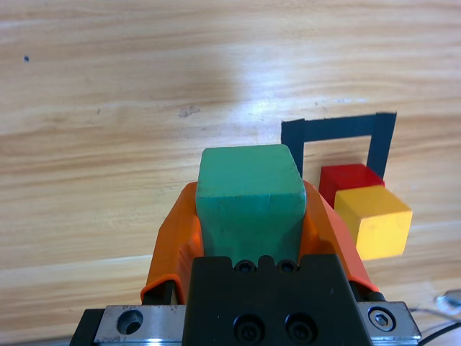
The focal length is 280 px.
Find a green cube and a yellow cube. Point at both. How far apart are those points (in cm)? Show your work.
Green cube: pixel (250, 198), depth ≈ 10.4 cm
Yellow cube: pixel (374, 220), depth ≈ 19.7 cm
Difference in the image plane ≈ 9.6 cm
Depth difference = 19.7 − 10.4 = 9.3 cm
Total distance = √(difference in the image plane² + depth difference²) = √(9.6² + 9.3²) = 13.4 cm
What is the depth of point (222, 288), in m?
0.070
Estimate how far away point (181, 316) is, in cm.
7.4
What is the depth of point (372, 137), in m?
0.254
